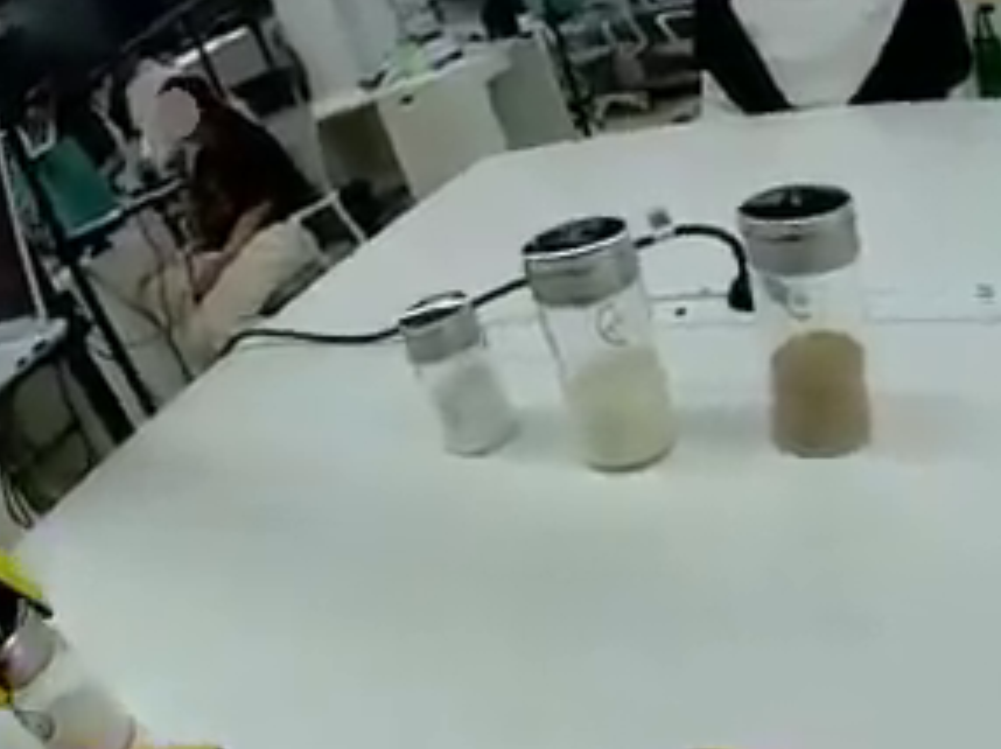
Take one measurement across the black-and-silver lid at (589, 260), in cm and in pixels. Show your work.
True size ≈ 5.2 cm
Opposite edges: (526, 276), (634, 249)
Size in pixels = √((634 − 526)² + (276 − 249)²) = 111 px
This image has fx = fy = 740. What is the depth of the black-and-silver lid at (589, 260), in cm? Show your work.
Distance = focal length × true size / size in pixels = 740 × 5.2 / 111 = 34.7 cm
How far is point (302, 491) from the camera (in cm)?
47.1
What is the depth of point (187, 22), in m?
5.038
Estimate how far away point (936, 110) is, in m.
0.723
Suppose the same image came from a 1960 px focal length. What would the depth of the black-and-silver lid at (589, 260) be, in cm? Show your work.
Distance = focal length × true size / size in pixels = 1960 × 5.2 / 111 = 91.8 cm
